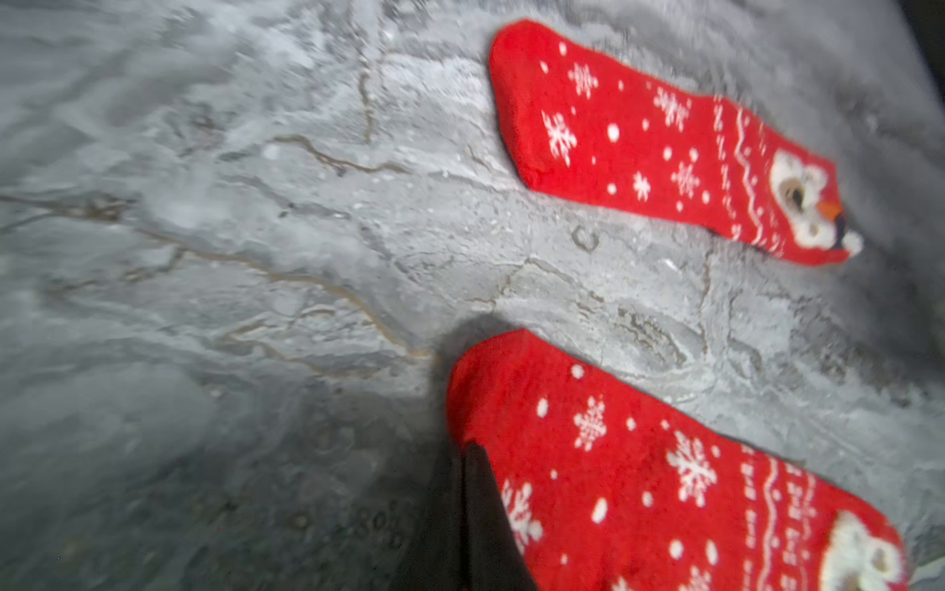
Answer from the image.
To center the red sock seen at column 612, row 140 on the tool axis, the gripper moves 0.070 metres to the right and 0.073 metres up.
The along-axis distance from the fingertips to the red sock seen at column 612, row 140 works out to 0.108 metres.
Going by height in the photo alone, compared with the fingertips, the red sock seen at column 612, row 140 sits higher.
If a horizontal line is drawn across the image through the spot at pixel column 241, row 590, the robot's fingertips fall above it.
